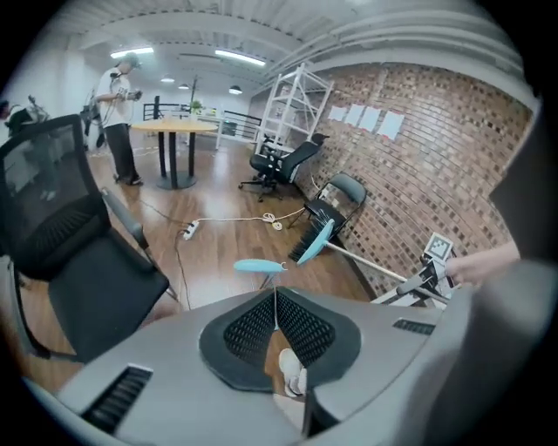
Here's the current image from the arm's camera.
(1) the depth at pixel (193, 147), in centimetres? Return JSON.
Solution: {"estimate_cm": 149.1}
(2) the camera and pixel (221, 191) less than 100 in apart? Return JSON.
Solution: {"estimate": true}
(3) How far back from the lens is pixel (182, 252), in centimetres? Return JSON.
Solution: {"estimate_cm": 90.3}
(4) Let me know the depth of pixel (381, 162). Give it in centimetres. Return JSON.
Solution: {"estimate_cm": 120.2}
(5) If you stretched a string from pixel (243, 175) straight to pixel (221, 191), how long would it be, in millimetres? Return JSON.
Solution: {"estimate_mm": 747}
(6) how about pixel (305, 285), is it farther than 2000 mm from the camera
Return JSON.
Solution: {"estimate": false}
